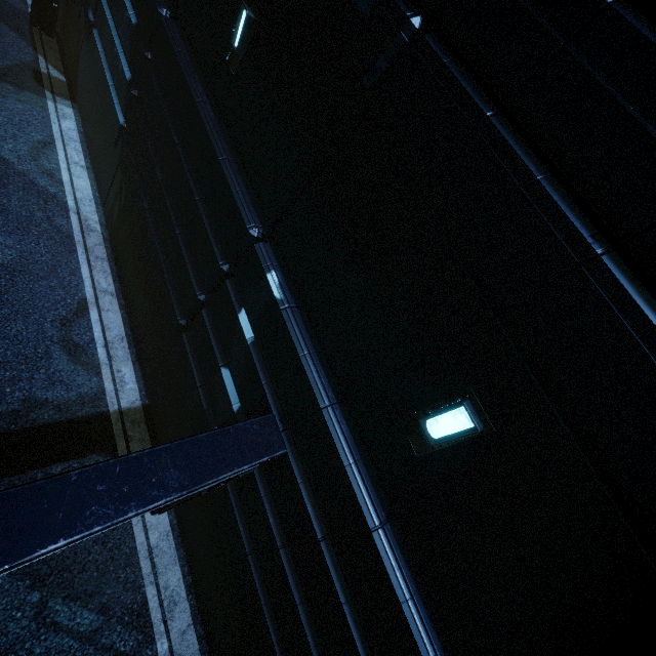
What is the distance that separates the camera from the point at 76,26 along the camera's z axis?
11.7 m

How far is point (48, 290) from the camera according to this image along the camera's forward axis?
8.26 m

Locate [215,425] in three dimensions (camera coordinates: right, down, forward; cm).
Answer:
(-208, 182, 608)

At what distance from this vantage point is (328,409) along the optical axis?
167 inches

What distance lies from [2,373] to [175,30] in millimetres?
8026

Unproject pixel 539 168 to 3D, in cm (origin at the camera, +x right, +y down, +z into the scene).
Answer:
(172, -129, 266)

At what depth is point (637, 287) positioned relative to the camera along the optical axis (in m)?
2.31

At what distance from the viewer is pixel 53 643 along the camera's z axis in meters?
5.56

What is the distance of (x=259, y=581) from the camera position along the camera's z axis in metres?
5.29

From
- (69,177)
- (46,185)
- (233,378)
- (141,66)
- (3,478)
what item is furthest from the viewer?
(69,177)

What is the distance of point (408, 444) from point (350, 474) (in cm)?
85

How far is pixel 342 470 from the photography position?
4.03m

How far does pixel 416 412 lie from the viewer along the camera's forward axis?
3592 millimetres

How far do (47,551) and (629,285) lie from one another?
4.91 metres

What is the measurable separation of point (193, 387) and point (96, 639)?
470cm

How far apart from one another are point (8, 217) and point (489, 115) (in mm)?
11250

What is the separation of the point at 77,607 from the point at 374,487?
247 inches

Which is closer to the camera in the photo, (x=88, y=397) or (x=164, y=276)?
(x=164, y=276)

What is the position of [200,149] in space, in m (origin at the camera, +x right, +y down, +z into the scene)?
(-2.33, -3.27, 6.00)

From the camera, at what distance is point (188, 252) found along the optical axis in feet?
21.5

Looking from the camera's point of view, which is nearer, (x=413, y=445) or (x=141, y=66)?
(x=413, y=445)

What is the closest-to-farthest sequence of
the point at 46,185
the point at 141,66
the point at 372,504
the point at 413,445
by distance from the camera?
the point at 413,445 → the point at 372,504 → the point at 141,66 → the point at 46,185

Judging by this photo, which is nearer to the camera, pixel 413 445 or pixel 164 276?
pixel 413 445
